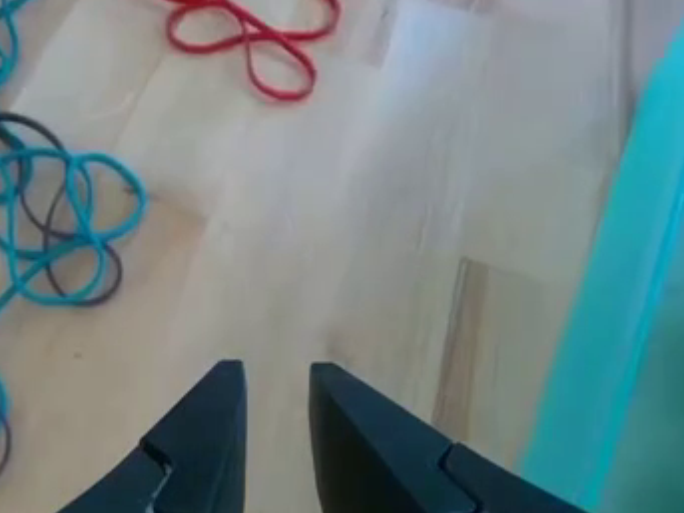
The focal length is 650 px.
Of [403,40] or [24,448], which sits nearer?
[24,448]

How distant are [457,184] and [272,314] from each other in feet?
0.292

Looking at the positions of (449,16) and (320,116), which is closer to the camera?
(320,116)

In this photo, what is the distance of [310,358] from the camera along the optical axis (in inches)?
8.07

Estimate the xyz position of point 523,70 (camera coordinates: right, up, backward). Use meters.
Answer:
(0.073, 0.077, -0.290)

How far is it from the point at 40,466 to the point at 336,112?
6.59 inches

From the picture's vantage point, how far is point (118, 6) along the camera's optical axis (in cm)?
27.0

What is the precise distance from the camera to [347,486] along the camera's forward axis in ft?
0.282

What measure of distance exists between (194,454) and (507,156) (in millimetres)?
217

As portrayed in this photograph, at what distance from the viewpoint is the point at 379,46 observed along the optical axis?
0.283 meters

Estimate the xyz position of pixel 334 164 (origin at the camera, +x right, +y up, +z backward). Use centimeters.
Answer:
(-0.4, 3.4, -24.7)

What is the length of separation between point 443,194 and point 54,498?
0.548ft

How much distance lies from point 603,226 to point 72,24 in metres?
0.222

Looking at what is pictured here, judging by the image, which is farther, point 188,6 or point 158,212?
point 188,6

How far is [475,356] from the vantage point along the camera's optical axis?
0.711 feet

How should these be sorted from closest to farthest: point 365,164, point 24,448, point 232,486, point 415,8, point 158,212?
point 232,486, point 24,448, point 158,212, point 365,164, point 415,8

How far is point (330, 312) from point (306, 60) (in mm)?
115

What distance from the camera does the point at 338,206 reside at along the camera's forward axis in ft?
0.777

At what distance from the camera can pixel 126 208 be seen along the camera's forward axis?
0.220 meters

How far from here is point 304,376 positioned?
201 mm

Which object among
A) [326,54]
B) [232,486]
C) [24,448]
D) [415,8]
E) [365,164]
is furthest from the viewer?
[415,8]

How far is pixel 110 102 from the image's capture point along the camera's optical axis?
243mm

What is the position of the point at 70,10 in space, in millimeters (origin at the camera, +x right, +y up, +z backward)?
(-115, 105, -264)
